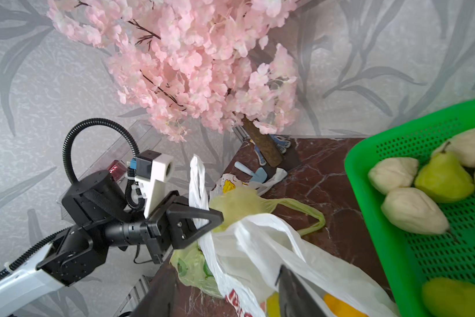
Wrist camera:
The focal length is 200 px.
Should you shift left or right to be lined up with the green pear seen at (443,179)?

right

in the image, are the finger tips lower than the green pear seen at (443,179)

yes

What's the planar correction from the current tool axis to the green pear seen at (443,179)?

37.4 cm right and 8.4 cm down

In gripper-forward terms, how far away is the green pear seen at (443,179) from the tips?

23.0 cm

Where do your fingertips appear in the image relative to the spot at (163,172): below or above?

below

